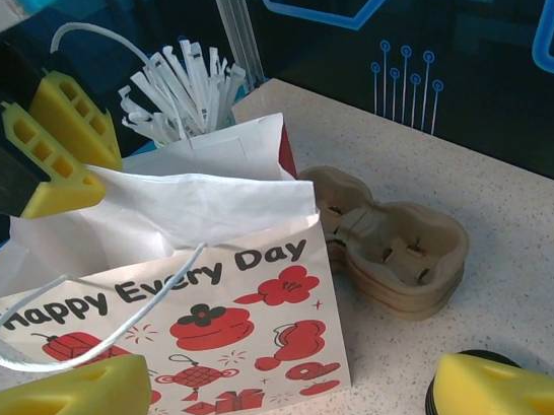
the depth at the spot at pixel (395, 360)?
Answer: The distance between the lens and the spot at pixel (395, 360) is 40.8 cm.
Let me know the depth of the spot at pixel (58, 269).
Answer: From the look of it, the spot at pixel (58, 269) is 29.3 cm from the camera.
Distance of the spot at pixel (505, 195) from the lens?
Answer: From the look of it, the spot at pixel (505, 195) is 52.2 cm from the camera.
From the camera, how far is the spot at pixel (139, 149)?
Answer: The photo places the spot at pixel (139, 149) at a depth of 79.1 cm.
the depth at the spot at pixel (462, 360)?
Answer: Along the camera's viewing axis, the spot at pixel (462, 360) is 8.1 cm out.
